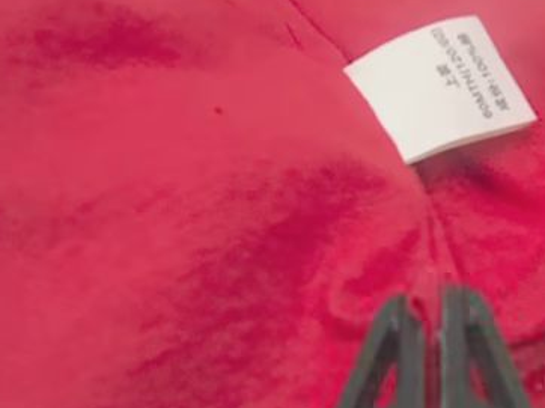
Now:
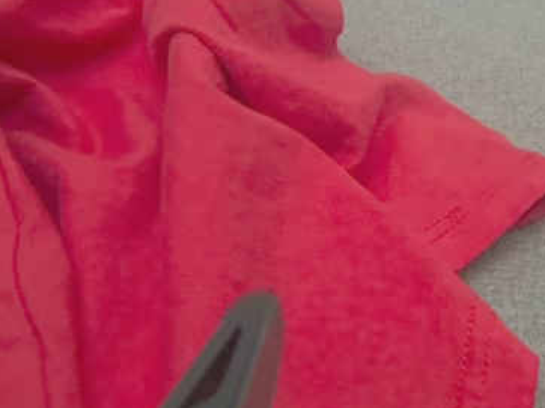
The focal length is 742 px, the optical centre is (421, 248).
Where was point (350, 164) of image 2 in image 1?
moved
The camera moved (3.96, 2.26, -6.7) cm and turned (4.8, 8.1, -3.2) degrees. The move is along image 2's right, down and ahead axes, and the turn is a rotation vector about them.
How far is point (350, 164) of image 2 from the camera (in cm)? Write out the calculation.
In image 1: it moved, so can't triangulate
Depth by eye ≈ 20.1 cm
